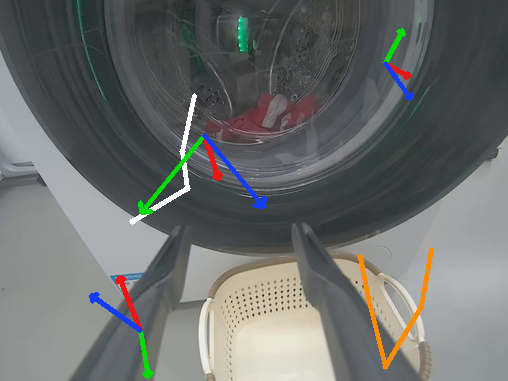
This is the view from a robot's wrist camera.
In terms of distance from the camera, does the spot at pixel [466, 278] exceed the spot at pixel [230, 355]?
Yes.

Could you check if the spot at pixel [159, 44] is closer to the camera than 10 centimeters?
No.

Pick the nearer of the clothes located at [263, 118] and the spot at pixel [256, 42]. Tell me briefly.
Going with the spot at pixel [256, 42].

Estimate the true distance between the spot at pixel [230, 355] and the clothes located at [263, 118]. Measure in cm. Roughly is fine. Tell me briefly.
They're about 38 centimeters apart.

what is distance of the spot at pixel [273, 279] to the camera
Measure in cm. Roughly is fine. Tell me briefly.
Roughly 44 centimeters from the viewpoint.

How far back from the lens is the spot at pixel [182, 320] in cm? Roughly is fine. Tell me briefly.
48 centimeters.

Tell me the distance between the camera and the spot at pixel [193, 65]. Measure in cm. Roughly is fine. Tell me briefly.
It's about 33 centimeters away.

